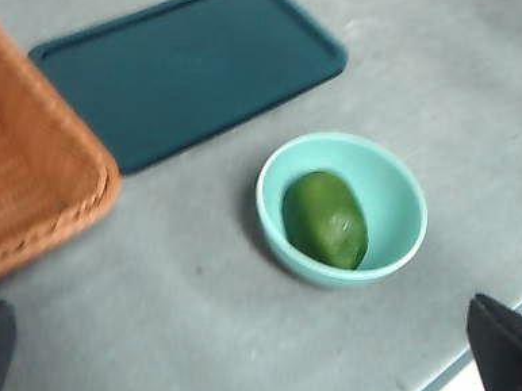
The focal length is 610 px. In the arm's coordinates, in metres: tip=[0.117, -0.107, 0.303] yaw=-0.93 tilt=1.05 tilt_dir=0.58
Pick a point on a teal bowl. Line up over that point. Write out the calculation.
Teal bowl: pixel (388, 194)
Where the gripper would land: below the image
Offset right in the image ≈ 0.136 m
Offset up in the image ≈ 0.227 m
Image right, in the arm's axes = (cos(yaw), sin(yaw)) = (cos(-0.93), sin(-0.93)) = (0.598, -0.802)
Image up, in the arm's axes = (-sin(yaw), cos(yaw)) = (0.802, 0.598)
Move = offset right × image right + offset up × image up = 0.136 × (0.598, -0.802) + 0.227 × (0.802, 0.598) = (0.263, 0.027) m
Goal = tip + move = (0.117, -0.107) + (0.263, 0.027) = (0.380, -0.080) m
Distance to move = √(0.263² + 0.027²) = 0.264 m
Lined up to begin with (within 0.02 m)? 0.264 ≥ 0.02, so no
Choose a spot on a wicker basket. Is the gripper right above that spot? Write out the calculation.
Wicker basket: pixel (27, 179)
Where the gripper would land: below the image
Offset right in the image ≈ -0.138 m
Offset up in the image ≈ 0.234 m
Image right, in the arm's axes = (cos(yaw), sin(yaw)) = (cos(-0.93), sin(-0.93)) = (0.598, -0.802)
Image up, in the arm's axes = (-sin(yaw), cos(yaw)) = (0.802, 0.598)
Move = offset right × image right + offset up × image up = -0.138 × (0.598, -0.802) + 0.234 × (0.802, 0.598) = (0.105, 0.251) m
Goal = tip + move = (0.117, -0.107) + (0.105, 0.251) = (0.222, 0.144) m
Distance to move = √(0.105² + 0.251²) = 0.272 m
Lined up (within 0.02 m)? 0.272 ≥ 0.02, so no
